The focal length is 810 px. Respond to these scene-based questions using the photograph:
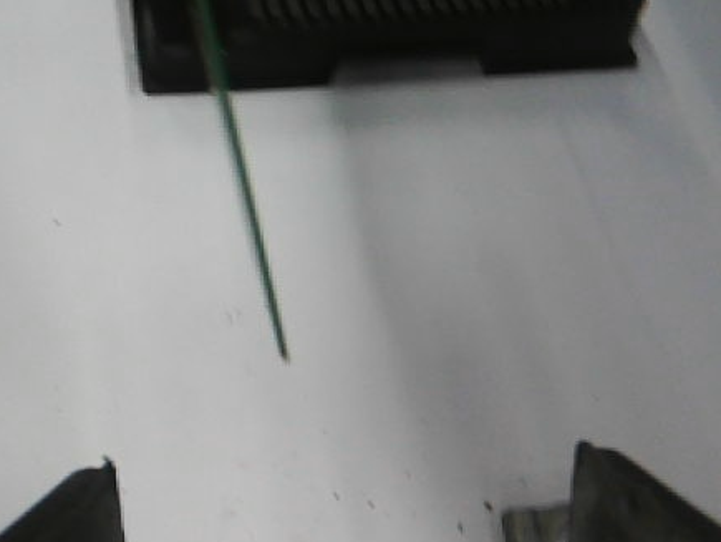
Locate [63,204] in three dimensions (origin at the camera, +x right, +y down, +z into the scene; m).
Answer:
(-0.129, -0.029, 0.353)

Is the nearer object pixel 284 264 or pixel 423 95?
pixel 284 264

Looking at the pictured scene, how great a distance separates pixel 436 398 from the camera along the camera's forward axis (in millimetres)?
349

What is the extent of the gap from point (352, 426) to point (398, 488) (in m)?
0.031

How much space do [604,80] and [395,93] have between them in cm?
12.3

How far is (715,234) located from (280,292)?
22.8cm

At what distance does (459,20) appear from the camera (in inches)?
16.23

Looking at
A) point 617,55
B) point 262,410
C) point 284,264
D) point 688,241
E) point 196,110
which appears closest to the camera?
point 262,410

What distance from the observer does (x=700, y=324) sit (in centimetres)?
39.8

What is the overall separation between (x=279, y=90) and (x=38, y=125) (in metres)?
0.115

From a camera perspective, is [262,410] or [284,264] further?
[284,264]

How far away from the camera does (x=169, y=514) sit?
30.2 cm

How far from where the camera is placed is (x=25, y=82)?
379mm

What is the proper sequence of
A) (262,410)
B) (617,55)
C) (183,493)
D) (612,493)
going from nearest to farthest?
1. (612,493)
2. (183,493)
3. (262,410)
4. (617,55)

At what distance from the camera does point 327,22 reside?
390 millimetres

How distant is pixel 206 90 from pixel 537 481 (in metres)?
0.236

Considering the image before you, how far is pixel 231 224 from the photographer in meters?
0.367

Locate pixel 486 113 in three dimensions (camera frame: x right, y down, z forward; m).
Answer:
(0.065, -0.082, 0.432)

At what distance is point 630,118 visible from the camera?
17.80 inches

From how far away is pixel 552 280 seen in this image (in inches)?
15.41

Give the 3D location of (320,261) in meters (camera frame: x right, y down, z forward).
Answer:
(-0.018, -0.004, 0.369)

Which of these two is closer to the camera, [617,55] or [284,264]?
[284,264]

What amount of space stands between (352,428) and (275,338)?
0.050 meters
